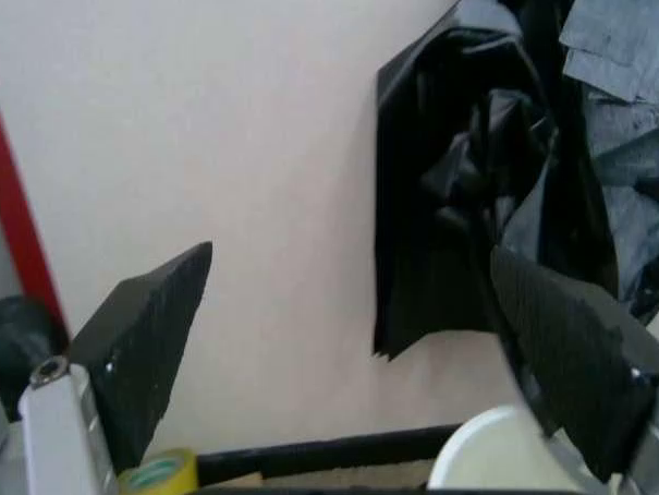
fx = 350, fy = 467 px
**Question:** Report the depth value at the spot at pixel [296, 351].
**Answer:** 0.55 meters

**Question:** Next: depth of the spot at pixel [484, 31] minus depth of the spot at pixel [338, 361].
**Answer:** -0.25 meters

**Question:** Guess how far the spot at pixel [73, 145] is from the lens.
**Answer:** 0.44 meters

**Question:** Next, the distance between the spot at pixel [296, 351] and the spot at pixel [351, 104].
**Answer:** 0.29 meters

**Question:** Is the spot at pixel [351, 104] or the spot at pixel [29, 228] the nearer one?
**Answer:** The spot at pixel [351, 104]

